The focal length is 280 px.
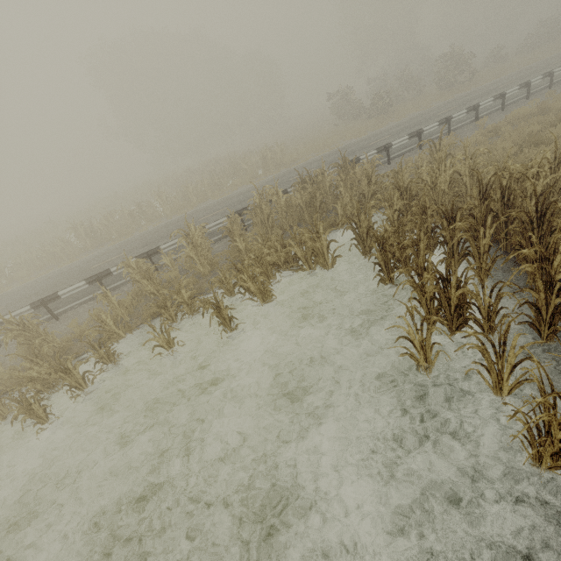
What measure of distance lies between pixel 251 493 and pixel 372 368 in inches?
118

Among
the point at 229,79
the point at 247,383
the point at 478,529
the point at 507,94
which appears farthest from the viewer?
the point at 229,79

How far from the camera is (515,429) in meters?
3.81

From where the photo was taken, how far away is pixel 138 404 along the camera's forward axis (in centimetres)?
689

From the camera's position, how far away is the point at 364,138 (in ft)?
67.6

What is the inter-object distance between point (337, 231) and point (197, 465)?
319 inches

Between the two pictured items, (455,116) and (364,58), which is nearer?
(455,116)

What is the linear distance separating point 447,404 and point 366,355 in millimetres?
1639

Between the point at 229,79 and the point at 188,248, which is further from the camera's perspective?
the point at 229,79

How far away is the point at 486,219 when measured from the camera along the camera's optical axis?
625cm

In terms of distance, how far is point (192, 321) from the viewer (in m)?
8.30

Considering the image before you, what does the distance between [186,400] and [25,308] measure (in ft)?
27.2

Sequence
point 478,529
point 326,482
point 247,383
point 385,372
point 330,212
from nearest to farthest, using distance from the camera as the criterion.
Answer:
1. point 478,529
2. point 326,482
3. point 385,372
4. point 247,383
5. point 330,212

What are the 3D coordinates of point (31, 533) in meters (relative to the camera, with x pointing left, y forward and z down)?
(4.51, 5.07, 4.57)

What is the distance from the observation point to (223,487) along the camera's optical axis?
15.4ft

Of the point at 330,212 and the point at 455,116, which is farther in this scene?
the point at 455,116

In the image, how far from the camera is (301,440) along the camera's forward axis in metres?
4.86

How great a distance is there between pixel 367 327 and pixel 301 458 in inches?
119

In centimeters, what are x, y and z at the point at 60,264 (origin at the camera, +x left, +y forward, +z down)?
(1421, 1816, -105)

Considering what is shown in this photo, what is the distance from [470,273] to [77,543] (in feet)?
30.0

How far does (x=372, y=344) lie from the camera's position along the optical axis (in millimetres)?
5910

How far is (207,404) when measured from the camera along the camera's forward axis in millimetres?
6242
